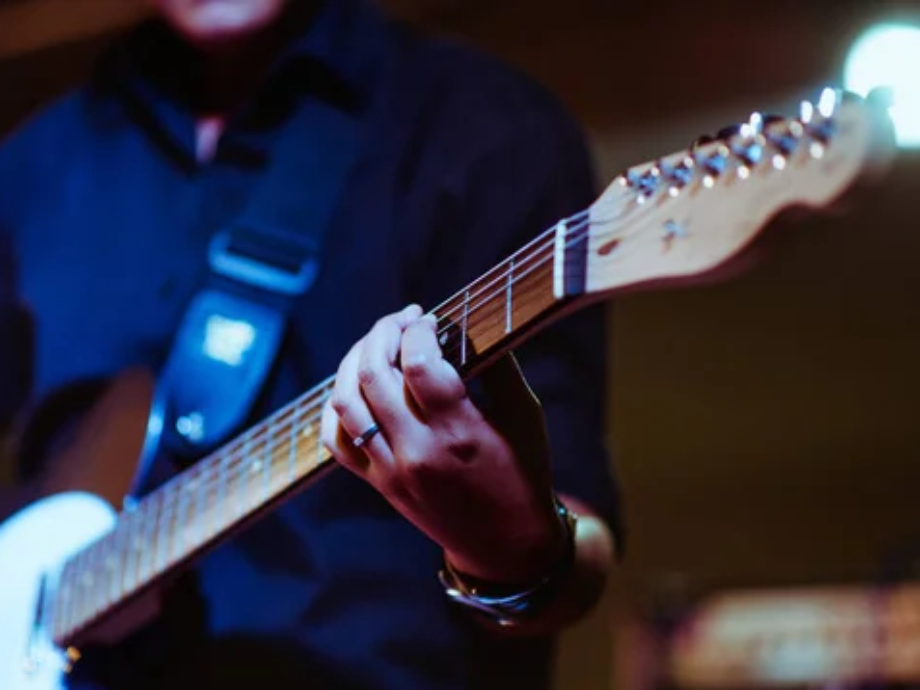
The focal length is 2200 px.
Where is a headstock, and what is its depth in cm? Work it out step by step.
Position in the image: (730, 189)
Endpoints: (587, 263), (888, 116)
Span in the image = sqrt((888 - 587)^2 + (263 - 116)^2) = 335 px
Real span ≈ 17.3 cm
Depth = focal length * real span / span in the image = 2200 * 17.3 / 335 = 113.6 cm
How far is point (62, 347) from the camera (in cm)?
160.3
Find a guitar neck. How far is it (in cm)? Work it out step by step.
Position in the image: (301, 438)
Endpoints: (54, 611), (587, 230)
Span in the image = sqrt((587 - 54)^2 + (611 - 230)^2) = 655 px
Real span ≈ 40.1 cm
Depth = focal length * real span / span in the image = 2200 * 40.1 / 655 = 134.7 cm
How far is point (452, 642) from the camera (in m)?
1.43
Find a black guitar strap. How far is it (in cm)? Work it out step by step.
Position in the image: (253, 286)
Endpoints: (137, 490), (338, 108)
Span in the image = sqrt((338 - 137)^2 + (490 - 108)^2) = 432 px
Real span ≈ 29.4 cm
Depth = focal length * real span / span in the image = 2200 * 29.4 / 432 = 149.7 cm
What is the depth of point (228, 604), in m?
1.44
